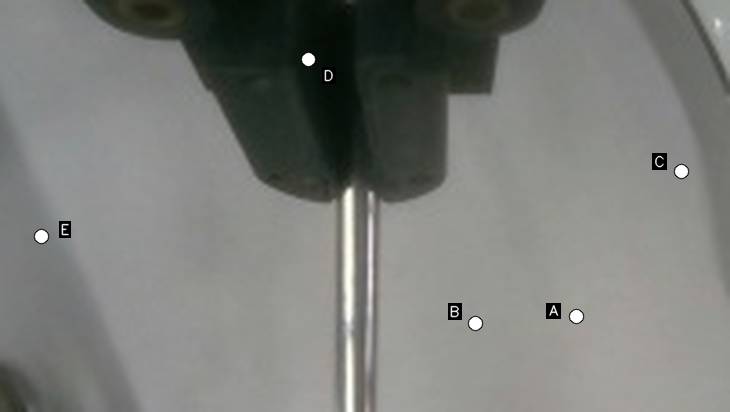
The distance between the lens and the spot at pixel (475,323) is 0.168 metres.
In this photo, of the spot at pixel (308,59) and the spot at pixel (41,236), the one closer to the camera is the spot at pixel (308,59).
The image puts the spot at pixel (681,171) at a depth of 0.159 metres.
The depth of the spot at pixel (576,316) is 0.164 metres.
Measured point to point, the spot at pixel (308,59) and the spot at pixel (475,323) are 0.103 metres apart.
